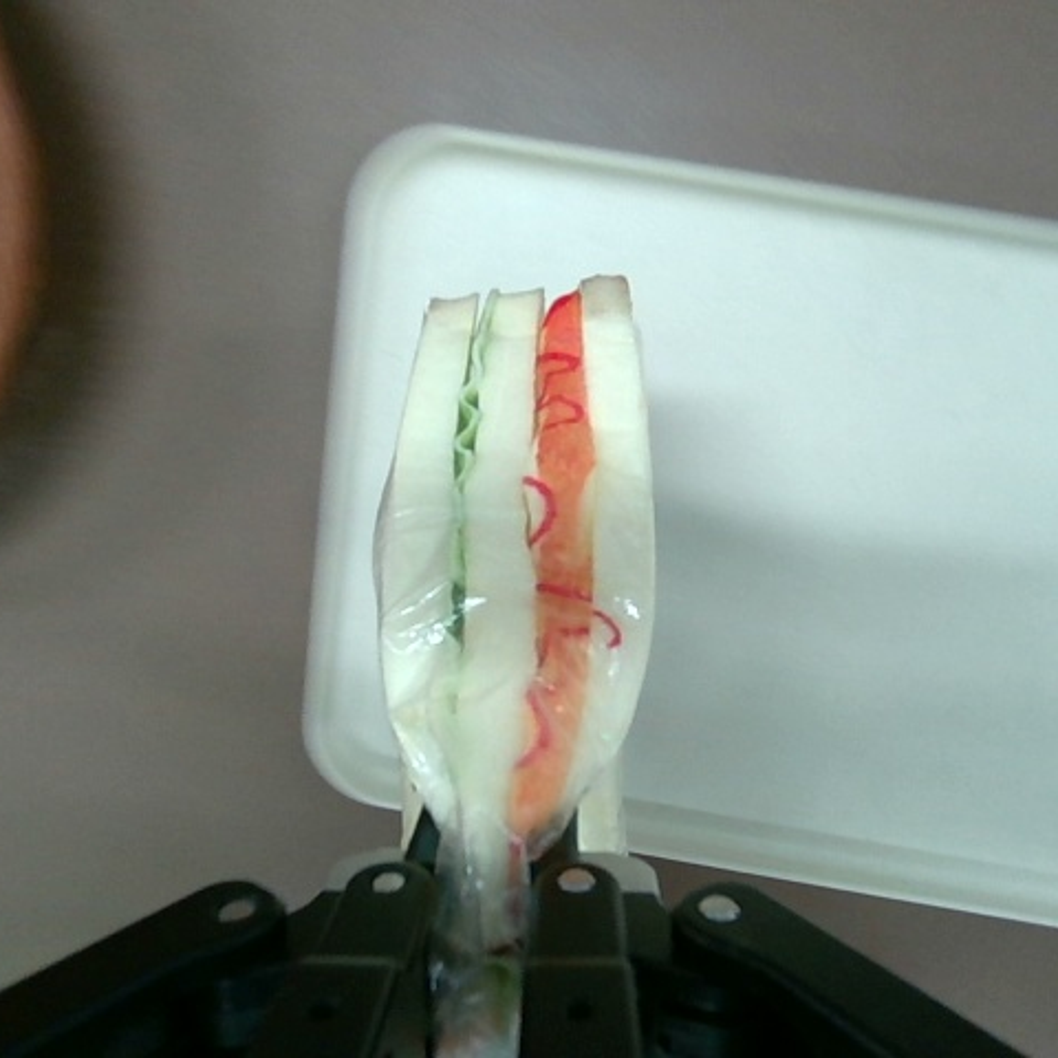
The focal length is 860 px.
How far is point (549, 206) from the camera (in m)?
0.307
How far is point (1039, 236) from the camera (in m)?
0.299
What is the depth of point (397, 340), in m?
0.322
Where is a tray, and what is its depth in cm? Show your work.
Location: (959, 673)
Endpoints: (747, 870), (856, 193)
Size in the image = sqrt((856 - 747)**2 + (870 - 193)**2) = 686 px
Actual size ~ 27.4 cm
Distance = focal length * actual size / size in the image = 860 * 27.4 / 686 = 34.3 cm
